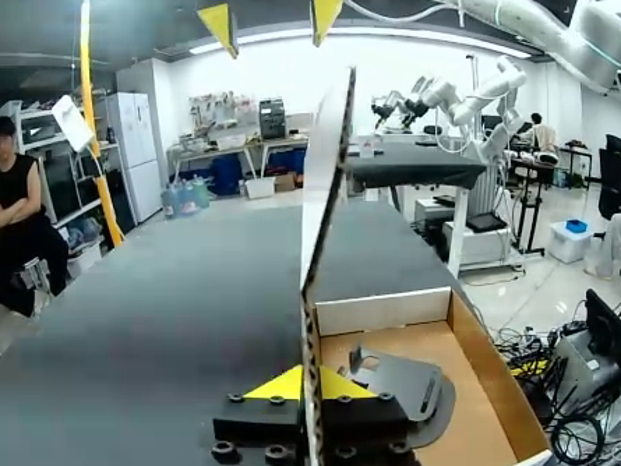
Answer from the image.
### how far is the surface at (236,258) from the surface at (409,317) in real life
Measure in m.
Just about 0.30 metres.

### what is distance of the surface at (170,95) to the camera
Measure in m.
Estimated at 4.33 metres.

### Find the distance between the surface at (236,258) and the camera. Measure in m.
0.47 metres.

### Is it the surface at (409,317) or the surface at (370,254) that's closer to the camera?
It looks like the surface at (409,317) is nearer.

### Which one is less deep in the scene, the surface at (83,240) or the surface at (131,207)?
The surface at (83,240), by the look of it.

### depth from camera for the surface at (477,134)
Measure in m.
The depth is 1.75 metres.

### Let me check the distance from the surface at (477,134) to the surface at (170,95). Measure in m.
roughly 4.73 metres

